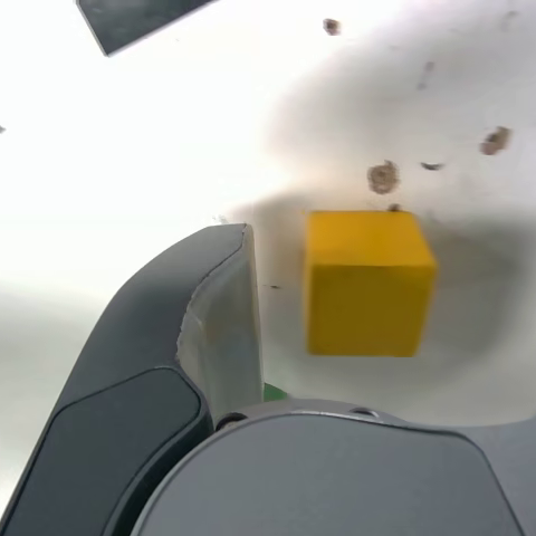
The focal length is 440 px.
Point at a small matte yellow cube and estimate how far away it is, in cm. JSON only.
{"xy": [369, 293], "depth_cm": 14.1}
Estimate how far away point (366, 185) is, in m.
0.16
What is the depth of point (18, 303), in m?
0.21
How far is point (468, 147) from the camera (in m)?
0.15
